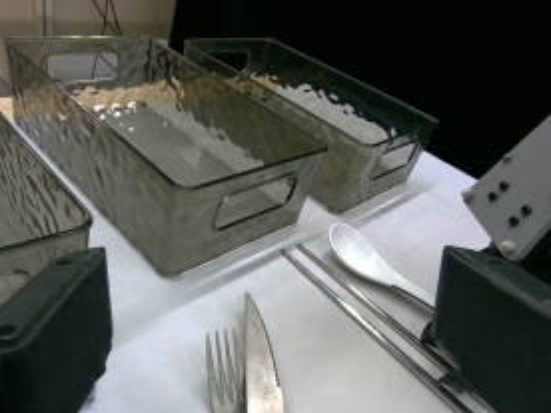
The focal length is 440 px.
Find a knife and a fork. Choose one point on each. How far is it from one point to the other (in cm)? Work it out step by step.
Knife: pixel (264, 396), depth ≈ 23.4 cm
Fork: pixel (226, 368), depth ≈ 25.5 cm
Offset in the image plane ≈ 2.3 cm
Depth offset = 25.5 - 23.4 = 2.1 cm
Distance = sqrt(offset in the image plane^2 + depth offset^2) = sqrt(2.3^2 + 2.1^2) = 3.1 cm
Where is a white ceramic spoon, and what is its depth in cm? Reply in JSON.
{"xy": [356, 254], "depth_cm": 35.2}
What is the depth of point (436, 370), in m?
0.29
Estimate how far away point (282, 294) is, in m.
0.32
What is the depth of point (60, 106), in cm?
33.3
